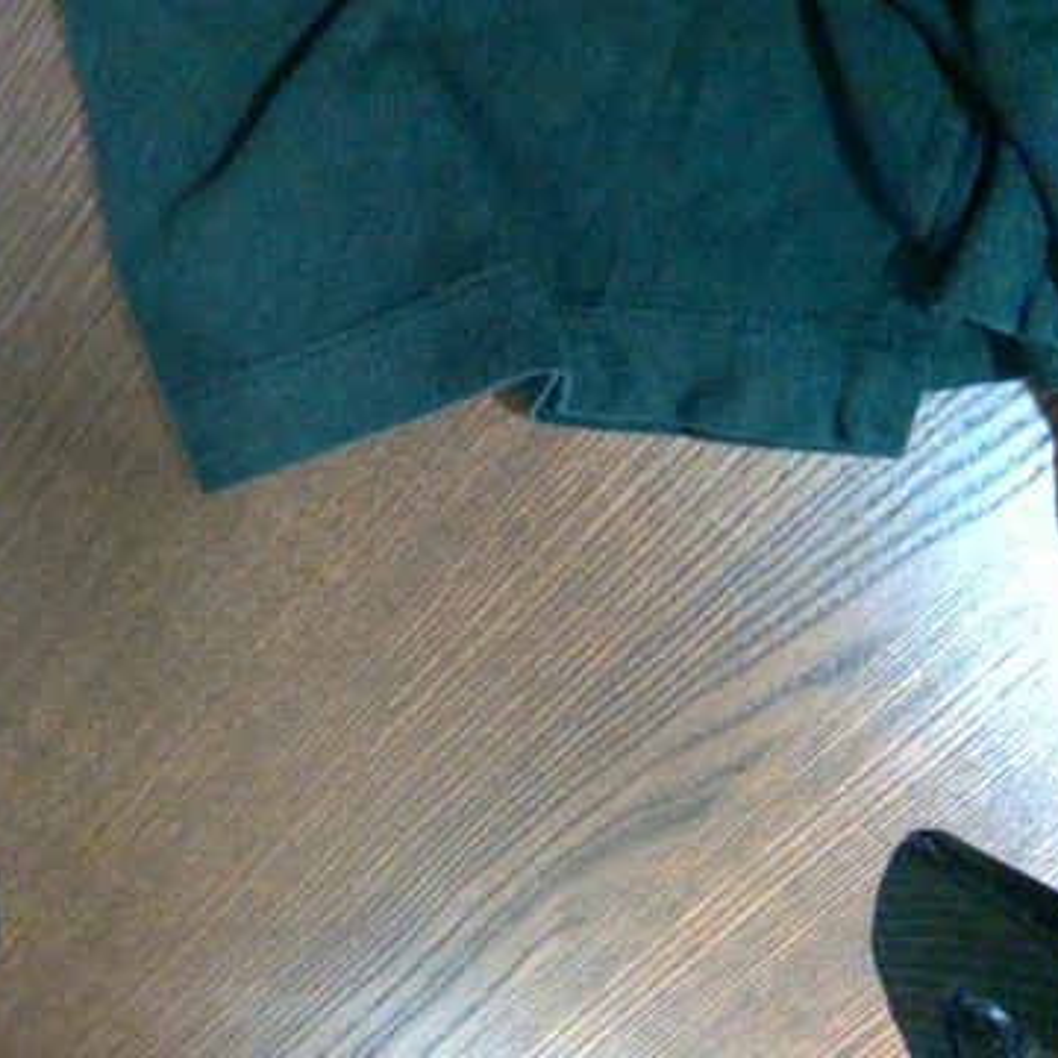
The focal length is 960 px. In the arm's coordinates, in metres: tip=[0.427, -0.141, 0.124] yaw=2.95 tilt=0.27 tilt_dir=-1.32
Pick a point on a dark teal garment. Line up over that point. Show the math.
Dark teal garment: pixel (745, 218)
Where the gripper would land: (500, 572)
Error right in the picture ~ 0.049 m
Error up in the picture ~ 0.078 m
Picture right, in the arm's axes = (cos(yaw), sin(yaw)) = (cos(2.95), sin(2.95)) = (-0.982, 0.190)
Picture up, in the arm's axes = (-sin(yaw), cos(yaw)) = (-0.190, -0.982)
Move = error right * picture right + error up * picture up = 0.049 * (-0.982, 0.190) + 0.078 * (-0.190, -0.982) = (-0.063, -0.067) m
New position = tip + move = (0.427, -0.141) + (-0.063, -0.067) = (0.364, -0.208) m
Length of the move = sqrt((-0.063)**2 + (-0.067)**2) = 0.092 m
Lined up already (within 0.02 m)? 0.092 >= 0.02, so no
